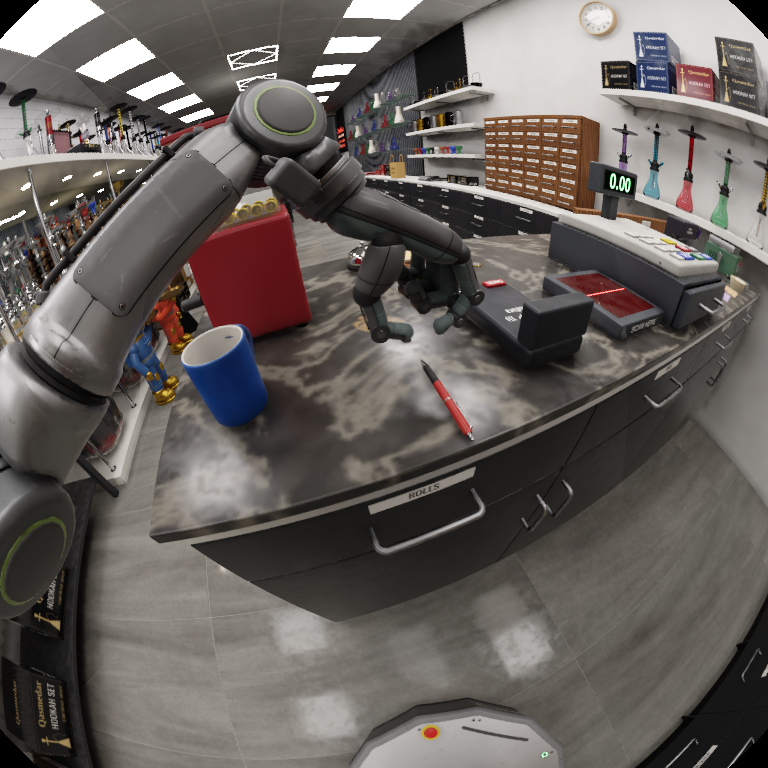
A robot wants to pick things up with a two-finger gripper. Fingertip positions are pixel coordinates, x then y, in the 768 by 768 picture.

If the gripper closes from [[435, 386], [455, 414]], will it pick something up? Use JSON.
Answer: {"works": false, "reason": "too_narrow"}

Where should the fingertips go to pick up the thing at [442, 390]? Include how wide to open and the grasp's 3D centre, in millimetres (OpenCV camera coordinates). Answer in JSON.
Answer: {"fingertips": [[431, 401], [456, 393]], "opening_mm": 31, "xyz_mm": [67, 15, 344]}

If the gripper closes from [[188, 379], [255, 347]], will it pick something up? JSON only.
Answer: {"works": true}

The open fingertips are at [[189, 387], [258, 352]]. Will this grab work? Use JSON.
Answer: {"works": true}

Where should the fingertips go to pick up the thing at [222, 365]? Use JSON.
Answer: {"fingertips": [[188, 383], [255, 348]]}

